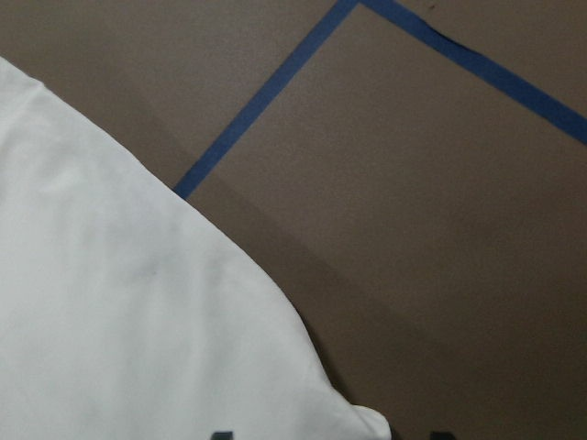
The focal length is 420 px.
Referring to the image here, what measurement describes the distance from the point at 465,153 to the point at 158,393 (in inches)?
7.02

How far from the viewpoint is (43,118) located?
0.831 feet

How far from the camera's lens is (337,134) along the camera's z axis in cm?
20.7

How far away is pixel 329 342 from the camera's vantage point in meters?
0.188

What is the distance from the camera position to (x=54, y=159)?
24.6 cm

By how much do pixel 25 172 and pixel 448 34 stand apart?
24.5 cm

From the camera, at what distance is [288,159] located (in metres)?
0.211

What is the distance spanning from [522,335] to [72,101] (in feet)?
0.882

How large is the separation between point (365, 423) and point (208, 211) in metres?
0.122

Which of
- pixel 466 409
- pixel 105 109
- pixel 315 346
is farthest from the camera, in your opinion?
pixel 105 109

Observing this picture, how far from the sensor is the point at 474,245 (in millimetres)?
181

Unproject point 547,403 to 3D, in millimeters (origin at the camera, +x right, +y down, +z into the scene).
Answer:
(97, 72, 163)

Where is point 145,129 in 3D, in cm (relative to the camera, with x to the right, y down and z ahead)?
(-8.4, -5.0, 23.8)

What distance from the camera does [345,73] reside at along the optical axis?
0.213 metres

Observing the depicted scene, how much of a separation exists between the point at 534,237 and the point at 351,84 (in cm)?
10.9

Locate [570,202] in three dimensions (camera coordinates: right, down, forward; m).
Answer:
(0.114, -0.007, 0.175)

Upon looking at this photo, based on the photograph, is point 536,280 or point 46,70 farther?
point 46,70

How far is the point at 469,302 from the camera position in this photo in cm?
17.7

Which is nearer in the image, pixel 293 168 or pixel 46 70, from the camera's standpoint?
pixel 293 168

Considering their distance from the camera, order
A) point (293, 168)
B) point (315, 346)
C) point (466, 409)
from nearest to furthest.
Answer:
point (466, 409) < point (315, 346) < point (293, 168)

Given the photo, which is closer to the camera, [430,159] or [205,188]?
[430,159]

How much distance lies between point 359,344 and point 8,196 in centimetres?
22.0

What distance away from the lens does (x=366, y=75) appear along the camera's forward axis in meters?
0.210
